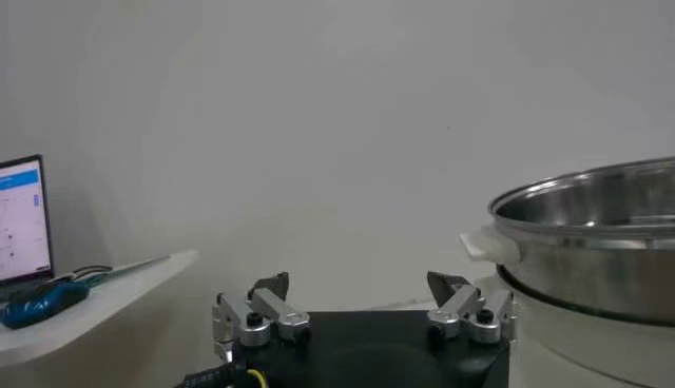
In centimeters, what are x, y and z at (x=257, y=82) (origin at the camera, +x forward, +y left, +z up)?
(68.7, 16.5, 22.7)

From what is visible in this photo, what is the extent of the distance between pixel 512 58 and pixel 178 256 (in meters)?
0.711

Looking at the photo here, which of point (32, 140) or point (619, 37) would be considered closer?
point (619, 37)

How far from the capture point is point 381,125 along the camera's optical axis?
2.204 ft

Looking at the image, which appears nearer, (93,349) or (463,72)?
(463,72)

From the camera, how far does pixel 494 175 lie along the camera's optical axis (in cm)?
66.1

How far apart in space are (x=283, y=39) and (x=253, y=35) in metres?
0.060

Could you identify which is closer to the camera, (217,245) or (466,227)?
(466,227)

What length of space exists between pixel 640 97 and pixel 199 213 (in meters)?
0.863

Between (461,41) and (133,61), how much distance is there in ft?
2.154

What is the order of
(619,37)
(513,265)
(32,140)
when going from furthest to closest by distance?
(32,140)
(619,37)
(513,265)

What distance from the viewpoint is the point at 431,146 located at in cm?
66.6

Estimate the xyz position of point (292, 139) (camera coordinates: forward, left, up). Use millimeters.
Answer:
(692, 96, 115)

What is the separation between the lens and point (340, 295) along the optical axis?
0.716 metres

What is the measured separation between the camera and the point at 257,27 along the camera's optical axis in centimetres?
67.6

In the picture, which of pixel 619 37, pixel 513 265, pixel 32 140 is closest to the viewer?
pixel 513 265

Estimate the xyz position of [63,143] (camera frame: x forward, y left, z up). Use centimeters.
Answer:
(74.3, 60.1, 11.5)

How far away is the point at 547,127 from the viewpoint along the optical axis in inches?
25.22

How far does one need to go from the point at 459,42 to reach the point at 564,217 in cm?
37.4

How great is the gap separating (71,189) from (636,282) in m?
0.951

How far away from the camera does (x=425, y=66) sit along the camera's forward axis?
2.136ft

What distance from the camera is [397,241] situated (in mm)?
693

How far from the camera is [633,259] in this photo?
0.241 m
